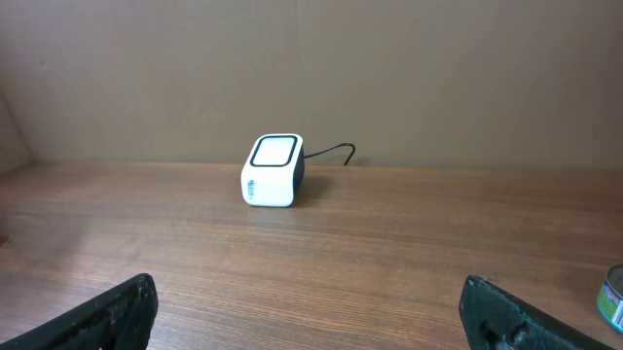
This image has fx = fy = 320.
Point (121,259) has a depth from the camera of 434 millimeters.
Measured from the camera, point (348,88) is 596 millimeters away.
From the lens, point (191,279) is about 385 millimeters away.
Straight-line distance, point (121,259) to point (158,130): 400 millimeters.
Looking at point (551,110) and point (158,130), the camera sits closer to point (551,110).
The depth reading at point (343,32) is 555 millimeters.
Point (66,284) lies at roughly 398 millimeters from the camera.
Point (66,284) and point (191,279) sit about 166 millimeters from each other.
